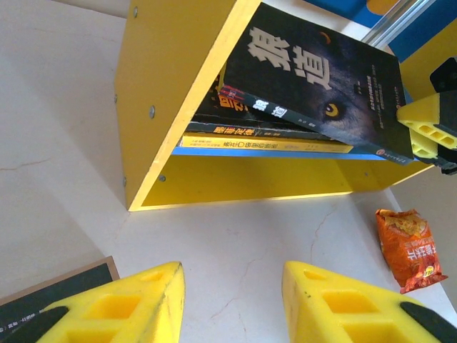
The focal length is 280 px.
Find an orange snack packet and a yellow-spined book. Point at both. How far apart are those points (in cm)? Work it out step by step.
Orange snack packet: pixel (408, 248), depth ≈ 47.0 cm
Yellow-spined book: pixel (191, 139), depth ≈ 21.9 cm
Difference across the image ≈ 36.8 cm
Depth difference = 47.0 - 21.9 = 25.1 cm
Distance = √(difference across the image² + depth difference²) = √(36.8² + 25.1²) = 44.5 cm
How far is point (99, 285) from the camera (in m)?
0.262
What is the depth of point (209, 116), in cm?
21.6
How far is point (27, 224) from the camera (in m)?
0.274
